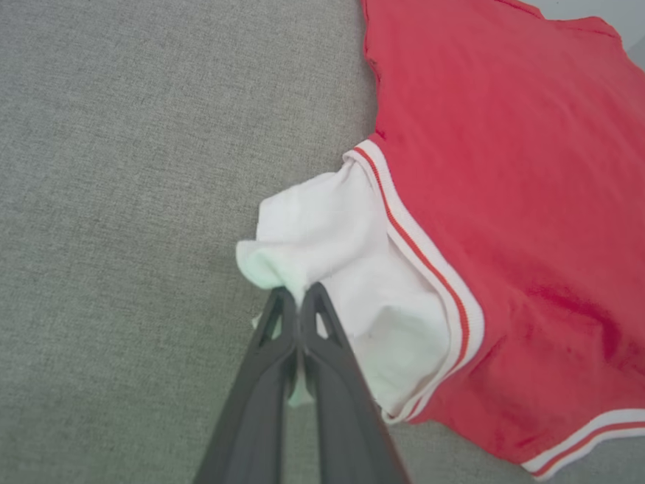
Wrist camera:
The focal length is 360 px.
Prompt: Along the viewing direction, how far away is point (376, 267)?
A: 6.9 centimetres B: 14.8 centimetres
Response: B

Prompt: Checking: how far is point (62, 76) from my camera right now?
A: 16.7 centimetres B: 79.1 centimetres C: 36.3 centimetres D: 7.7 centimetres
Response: A

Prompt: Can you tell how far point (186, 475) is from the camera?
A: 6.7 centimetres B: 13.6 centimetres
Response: B

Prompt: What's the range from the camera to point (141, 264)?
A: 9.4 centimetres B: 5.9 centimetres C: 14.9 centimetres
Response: C

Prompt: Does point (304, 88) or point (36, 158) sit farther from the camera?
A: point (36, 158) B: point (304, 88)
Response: B

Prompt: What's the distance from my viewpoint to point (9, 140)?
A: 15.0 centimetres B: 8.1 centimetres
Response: A

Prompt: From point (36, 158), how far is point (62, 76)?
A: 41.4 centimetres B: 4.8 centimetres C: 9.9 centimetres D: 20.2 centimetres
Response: B

